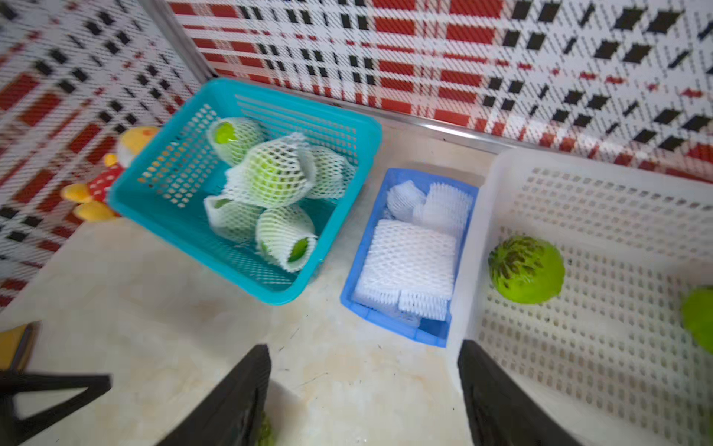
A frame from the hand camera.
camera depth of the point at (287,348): 34.2 cm
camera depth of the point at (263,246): 33.3 cm
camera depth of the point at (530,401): 6.9 cm
